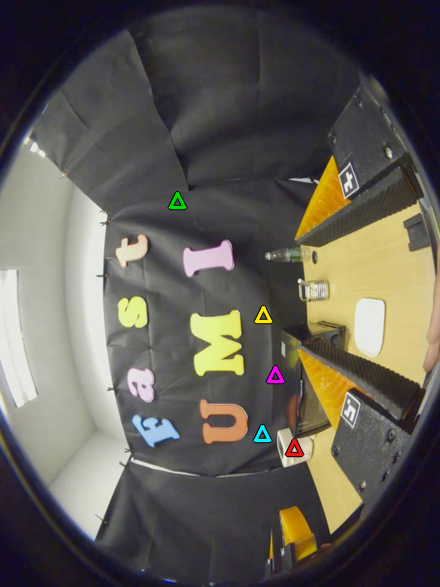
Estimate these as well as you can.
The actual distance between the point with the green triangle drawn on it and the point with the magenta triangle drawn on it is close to 1205 mm.
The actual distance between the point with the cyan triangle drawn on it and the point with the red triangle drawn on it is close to 350 mm.
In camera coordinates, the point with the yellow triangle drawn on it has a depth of 1005 mm.
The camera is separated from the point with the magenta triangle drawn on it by 965 mm.
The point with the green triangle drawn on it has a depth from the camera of 1087 mm.
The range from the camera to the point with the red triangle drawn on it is 630 mm.
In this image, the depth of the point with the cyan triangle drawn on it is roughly 939 mm.
